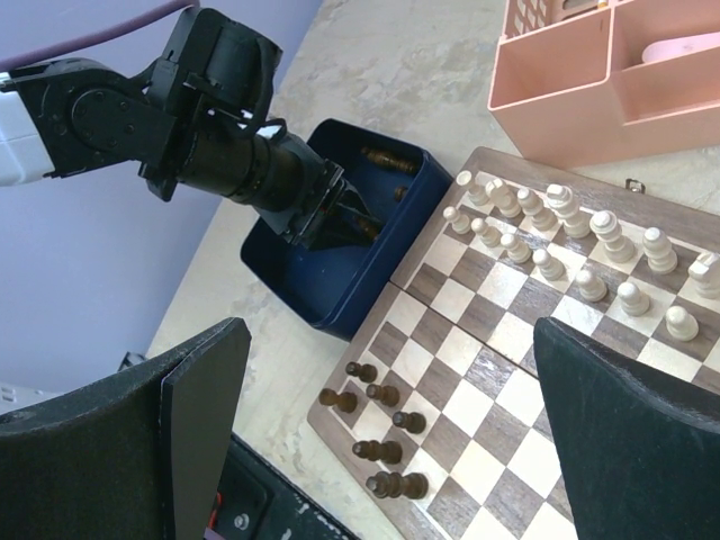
pixel (x=699, y=351) depth: 25.9 cm
pixel (x=210, y=422) depth value: 12.1 cm
nearer of pixel (x=18, y=262) and pixel (x=641, y=73): pixel (x=641, y=73)
pixel (x=323, y=199) distance from viewpoint: 41.2 cm
pixel (x=150, y=207) z-depth: 70.8 cm
